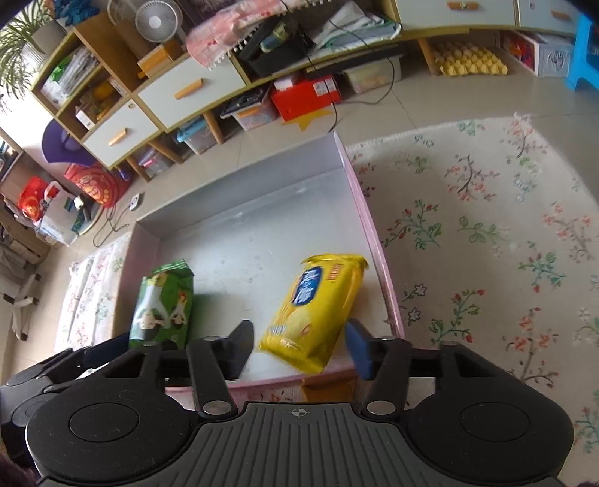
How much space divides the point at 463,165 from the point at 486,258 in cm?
9.4

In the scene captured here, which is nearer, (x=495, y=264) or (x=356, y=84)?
(x=495, y=264)

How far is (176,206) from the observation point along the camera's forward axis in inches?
10.84

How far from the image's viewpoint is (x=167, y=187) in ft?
3.40

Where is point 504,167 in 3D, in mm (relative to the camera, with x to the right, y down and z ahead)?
(184, -82, 193)

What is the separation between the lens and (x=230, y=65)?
71.0cm

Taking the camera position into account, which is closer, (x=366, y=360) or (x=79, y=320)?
(x=366, y=360)

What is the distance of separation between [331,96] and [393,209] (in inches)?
31.10

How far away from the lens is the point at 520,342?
0.443 feet

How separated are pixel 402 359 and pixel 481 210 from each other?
0.17 m

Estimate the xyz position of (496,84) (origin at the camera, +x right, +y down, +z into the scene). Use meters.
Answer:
(0.670, -0.592, 0.636)

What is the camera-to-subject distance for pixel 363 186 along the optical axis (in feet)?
0.80

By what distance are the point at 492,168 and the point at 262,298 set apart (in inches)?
9.20

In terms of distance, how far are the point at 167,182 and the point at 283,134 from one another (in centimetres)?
54.6

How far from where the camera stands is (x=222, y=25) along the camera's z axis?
602 millimetres

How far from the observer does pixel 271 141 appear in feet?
2.92

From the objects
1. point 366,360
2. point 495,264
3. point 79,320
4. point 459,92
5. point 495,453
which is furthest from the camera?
point 459,92

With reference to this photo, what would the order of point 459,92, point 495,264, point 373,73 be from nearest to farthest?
point 495,264
point 459,92
point 373,73

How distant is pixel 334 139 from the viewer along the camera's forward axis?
9.08 inches

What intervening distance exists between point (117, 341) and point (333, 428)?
0.22 meters

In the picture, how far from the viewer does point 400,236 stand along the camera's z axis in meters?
0.21

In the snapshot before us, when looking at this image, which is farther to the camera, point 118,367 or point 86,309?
point 86,309

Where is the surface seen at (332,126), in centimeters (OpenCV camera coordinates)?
(10.0, -41.3, 80.4)
